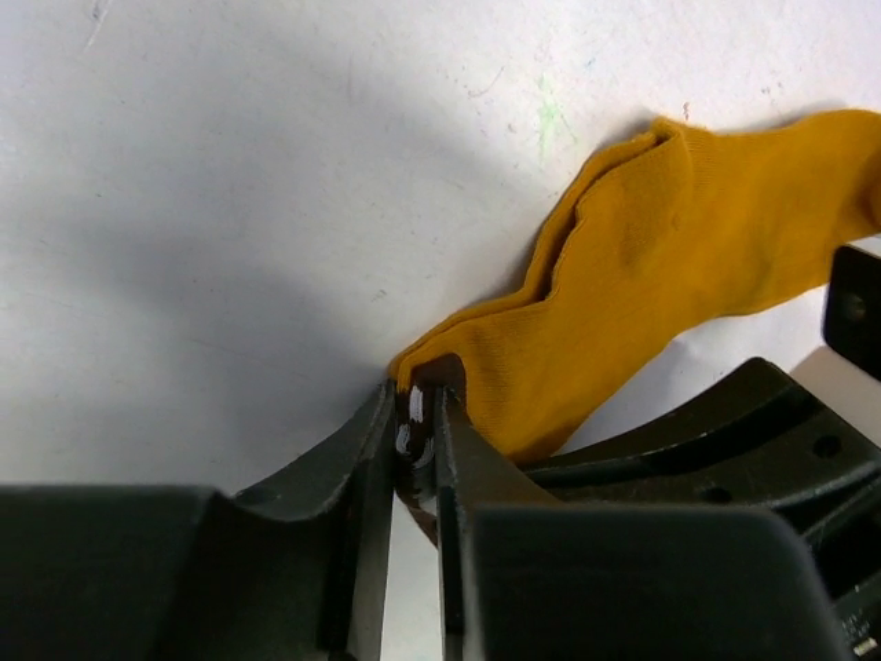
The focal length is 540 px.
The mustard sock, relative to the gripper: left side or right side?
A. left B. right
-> B
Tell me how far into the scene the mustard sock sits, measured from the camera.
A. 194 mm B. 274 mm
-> A
